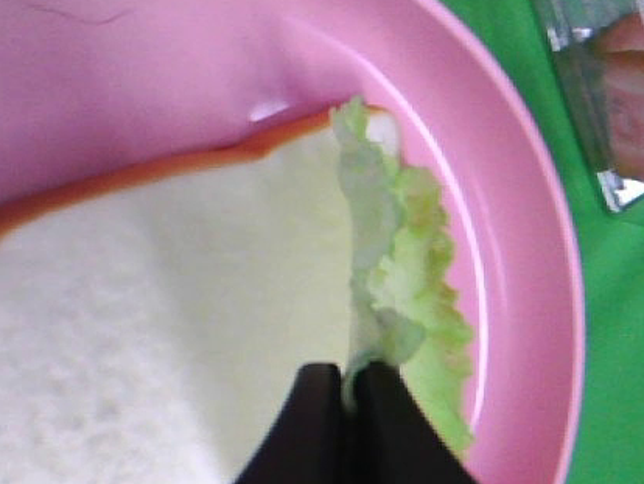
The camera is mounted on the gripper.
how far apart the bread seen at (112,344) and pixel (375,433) 8 centimetres
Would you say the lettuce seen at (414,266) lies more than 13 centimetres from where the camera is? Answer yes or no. Yes
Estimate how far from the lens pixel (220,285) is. 16 centimetres
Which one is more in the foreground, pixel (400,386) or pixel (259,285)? Pixel (400,386)
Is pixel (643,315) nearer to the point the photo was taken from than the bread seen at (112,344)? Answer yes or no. No
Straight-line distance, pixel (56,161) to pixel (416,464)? 11 centimetres
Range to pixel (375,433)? 9 centimetres
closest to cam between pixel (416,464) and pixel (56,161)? Pixel (416,464)
